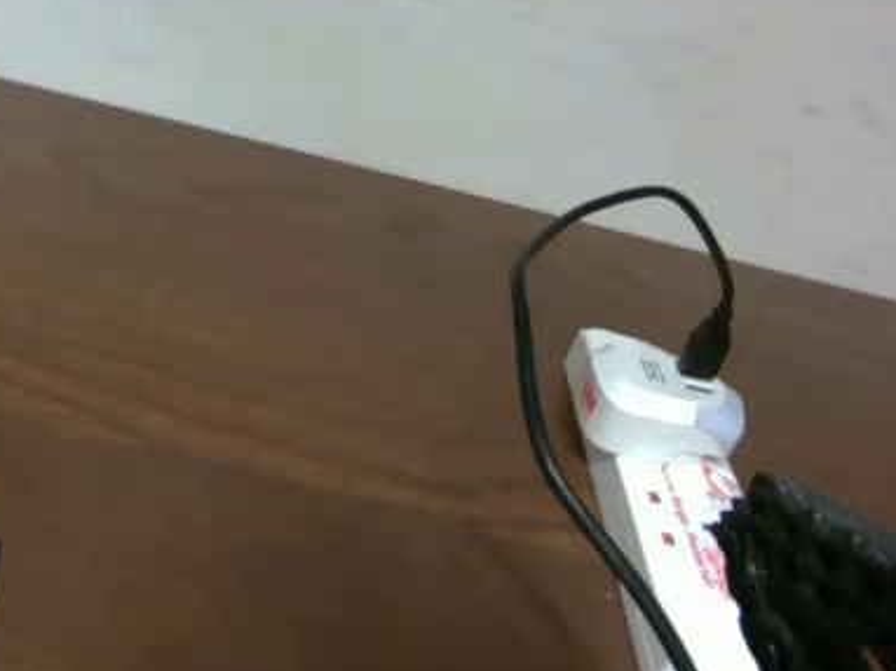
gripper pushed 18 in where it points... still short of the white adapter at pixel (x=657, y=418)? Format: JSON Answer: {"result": false}
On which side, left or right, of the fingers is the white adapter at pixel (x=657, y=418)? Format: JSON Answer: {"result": "right"}
